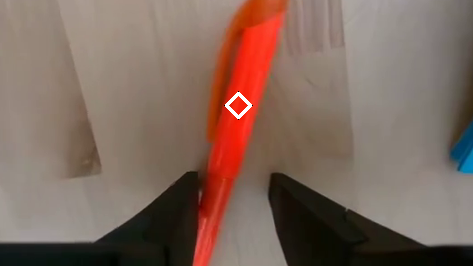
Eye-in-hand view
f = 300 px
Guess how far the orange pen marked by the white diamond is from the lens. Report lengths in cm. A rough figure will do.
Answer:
9
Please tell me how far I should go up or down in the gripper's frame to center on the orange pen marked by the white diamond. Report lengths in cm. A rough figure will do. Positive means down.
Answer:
-3
